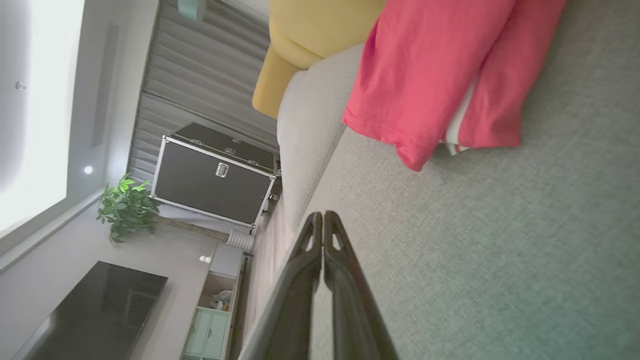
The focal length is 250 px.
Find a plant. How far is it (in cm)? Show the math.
Position in the image: (124, 207)
Edge pixels: (113, 186), (142, 231)
Apparent size = sqrt((142 - 113)^2 + (231 - 186)^2) = 54 px
Physical size ≈ 65.1 cm
Depth = focal length * physical size / apparent size = 250 * 65.1 / 54 = 301.4 cm
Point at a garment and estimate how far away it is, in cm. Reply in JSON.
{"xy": [440, 75], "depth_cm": 15.0}
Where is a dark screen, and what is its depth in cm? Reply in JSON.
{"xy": [94, 315], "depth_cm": 206.1}
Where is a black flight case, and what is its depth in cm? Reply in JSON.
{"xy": [215, 174], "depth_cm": 261.9}
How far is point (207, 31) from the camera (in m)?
2.977
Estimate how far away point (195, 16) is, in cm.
249.4
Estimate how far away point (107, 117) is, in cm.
312.3
